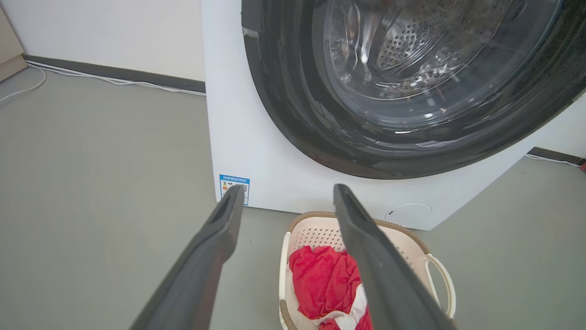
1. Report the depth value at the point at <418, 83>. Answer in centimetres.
37.3
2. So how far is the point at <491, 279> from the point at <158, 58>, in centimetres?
137.9
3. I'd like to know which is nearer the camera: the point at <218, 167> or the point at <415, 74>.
point at <415, 74>
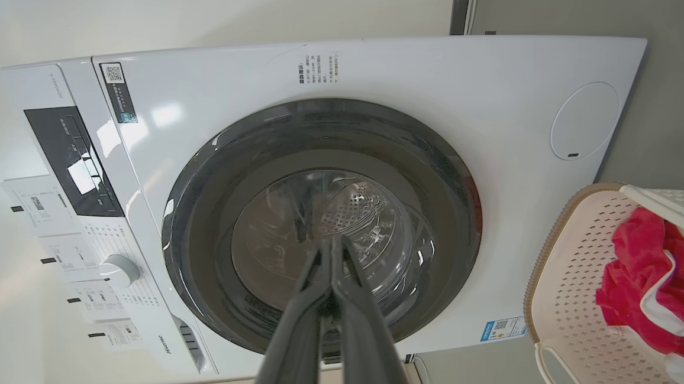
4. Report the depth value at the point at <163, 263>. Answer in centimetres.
45.8
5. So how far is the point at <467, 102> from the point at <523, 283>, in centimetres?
38.7
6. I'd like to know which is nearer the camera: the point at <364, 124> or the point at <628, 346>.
point at <364, 124>
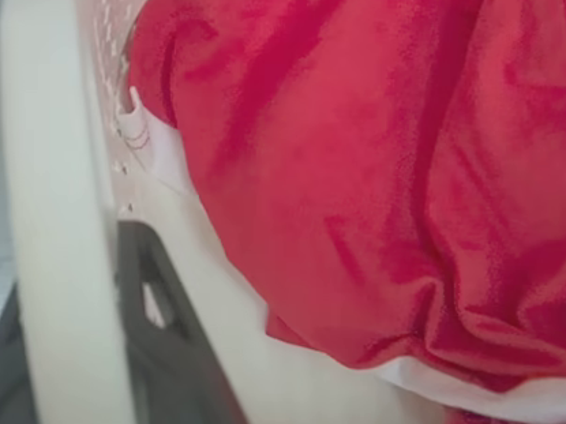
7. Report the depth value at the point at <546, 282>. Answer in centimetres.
22.2
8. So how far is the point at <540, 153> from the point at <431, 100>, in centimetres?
3.4
